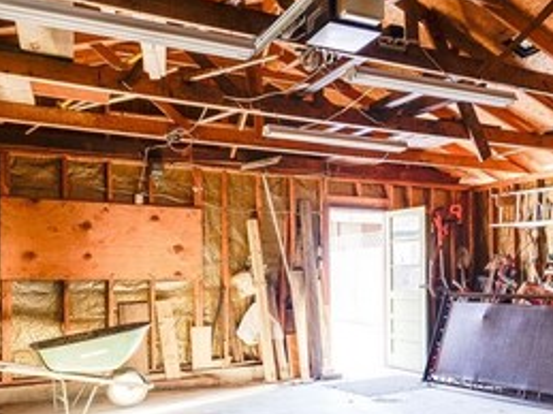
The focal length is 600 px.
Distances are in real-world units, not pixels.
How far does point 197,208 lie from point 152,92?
2.86 metres

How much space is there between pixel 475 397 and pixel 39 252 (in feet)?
16.5

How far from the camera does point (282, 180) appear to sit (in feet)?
27.5

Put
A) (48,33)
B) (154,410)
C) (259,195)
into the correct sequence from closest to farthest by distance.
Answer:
(48,33) → (154,410) → (259,195)

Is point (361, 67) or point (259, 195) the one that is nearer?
point (361, 67)

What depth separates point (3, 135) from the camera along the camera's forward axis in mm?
7143

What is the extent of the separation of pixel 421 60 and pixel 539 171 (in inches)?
179

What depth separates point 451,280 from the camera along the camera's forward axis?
866 cm

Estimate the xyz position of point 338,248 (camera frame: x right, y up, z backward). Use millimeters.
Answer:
(1574, -1063, -14739)

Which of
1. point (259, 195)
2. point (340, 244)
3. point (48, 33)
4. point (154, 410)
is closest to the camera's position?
point (48, 33)

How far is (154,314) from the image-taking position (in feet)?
24.5

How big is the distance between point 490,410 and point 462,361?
128cm

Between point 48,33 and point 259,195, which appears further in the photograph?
point 259,195

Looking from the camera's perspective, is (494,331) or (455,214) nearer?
(494,331)

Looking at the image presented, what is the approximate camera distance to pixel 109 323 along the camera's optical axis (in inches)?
285

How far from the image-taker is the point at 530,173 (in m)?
8.13

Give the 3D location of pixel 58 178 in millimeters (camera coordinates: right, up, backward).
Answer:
(-2419, 267, -7388)

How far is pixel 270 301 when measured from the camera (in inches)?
313

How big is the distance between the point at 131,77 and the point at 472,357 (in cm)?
461

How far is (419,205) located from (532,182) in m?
1.64

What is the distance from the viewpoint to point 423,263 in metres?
8.19

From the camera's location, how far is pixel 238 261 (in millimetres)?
8023

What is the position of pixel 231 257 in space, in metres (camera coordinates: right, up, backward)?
(-0.54, -0.69, -8.00)
